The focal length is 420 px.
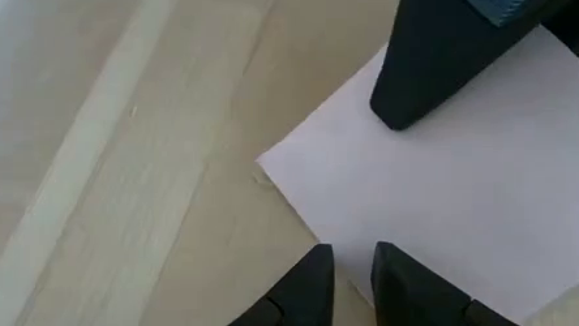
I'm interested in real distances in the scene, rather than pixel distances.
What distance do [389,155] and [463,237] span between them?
0.101 feet

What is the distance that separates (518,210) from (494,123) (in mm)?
26

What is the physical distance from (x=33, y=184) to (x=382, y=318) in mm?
111

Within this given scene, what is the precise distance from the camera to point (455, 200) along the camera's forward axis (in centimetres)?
11.6

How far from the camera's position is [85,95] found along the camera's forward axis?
0.14m

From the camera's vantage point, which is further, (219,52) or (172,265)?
(219,52)

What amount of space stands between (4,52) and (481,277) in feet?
0.56

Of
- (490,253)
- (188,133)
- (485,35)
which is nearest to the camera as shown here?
(485,35)

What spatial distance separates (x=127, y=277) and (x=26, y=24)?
0.336 ft

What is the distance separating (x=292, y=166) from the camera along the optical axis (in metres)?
0.12

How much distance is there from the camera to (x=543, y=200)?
0.11m

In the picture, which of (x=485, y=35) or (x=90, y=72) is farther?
(x=90, y=72)

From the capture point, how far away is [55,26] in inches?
6.15

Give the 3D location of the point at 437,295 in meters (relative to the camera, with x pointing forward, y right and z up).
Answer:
(0.073, 0.026, -0.024)

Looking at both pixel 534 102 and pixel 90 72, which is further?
pixel 90 72

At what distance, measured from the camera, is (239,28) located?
0.494 feet

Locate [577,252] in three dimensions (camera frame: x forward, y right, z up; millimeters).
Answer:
(108, 78, -24)

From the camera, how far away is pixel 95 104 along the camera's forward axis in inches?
5.60

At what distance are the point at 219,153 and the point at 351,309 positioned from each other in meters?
0.06

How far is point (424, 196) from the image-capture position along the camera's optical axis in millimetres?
117

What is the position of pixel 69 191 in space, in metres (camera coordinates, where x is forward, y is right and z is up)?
(0.130, -0.067, -0.009)

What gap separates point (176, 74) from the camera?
0.14 m

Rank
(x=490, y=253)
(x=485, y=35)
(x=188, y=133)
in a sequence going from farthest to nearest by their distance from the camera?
(x=188, y=133)
(x=490, y=253)
(x=485, y=35)
